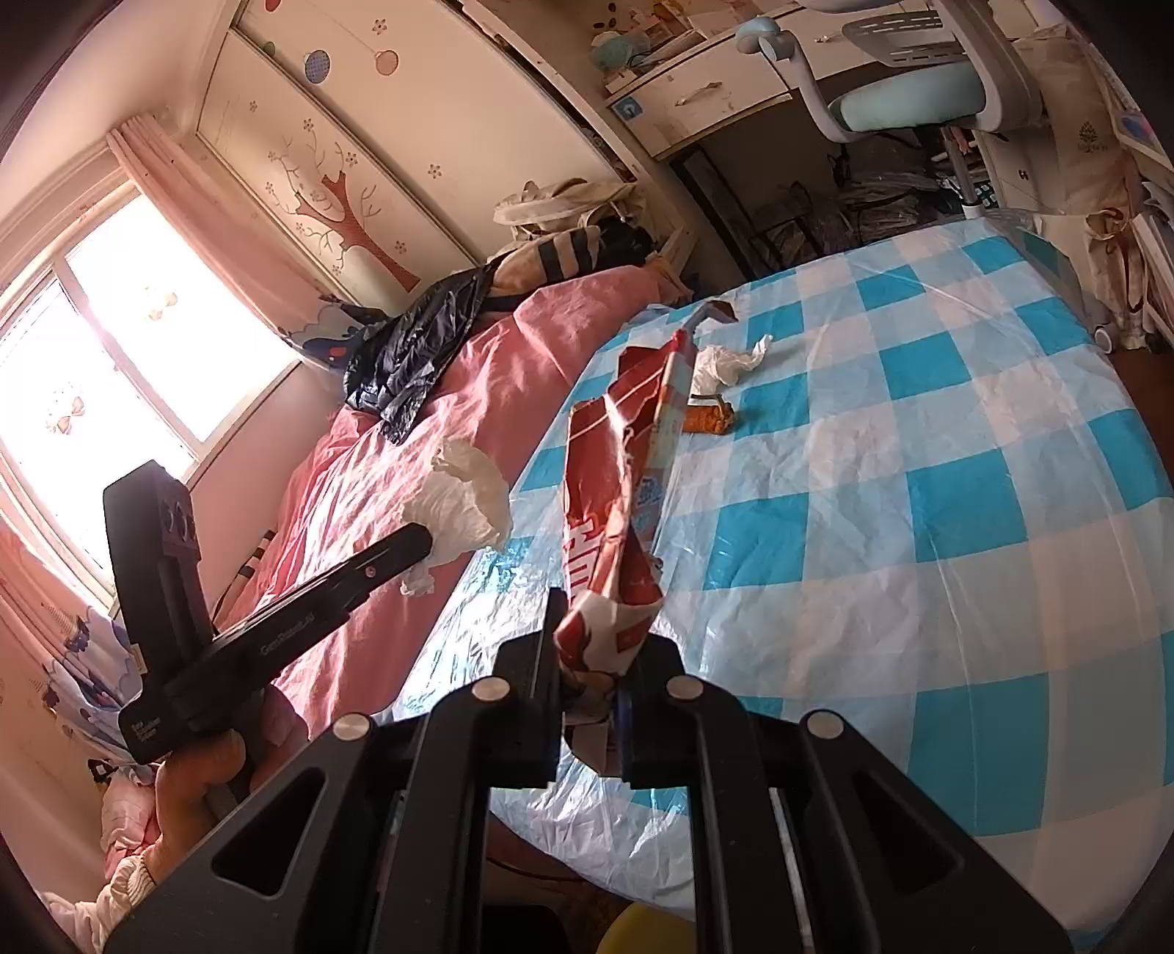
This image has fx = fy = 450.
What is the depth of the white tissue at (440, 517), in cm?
23.8
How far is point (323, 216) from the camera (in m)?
1.272
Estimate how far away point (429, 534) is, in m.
0.218
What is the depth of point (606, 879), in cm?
14.2
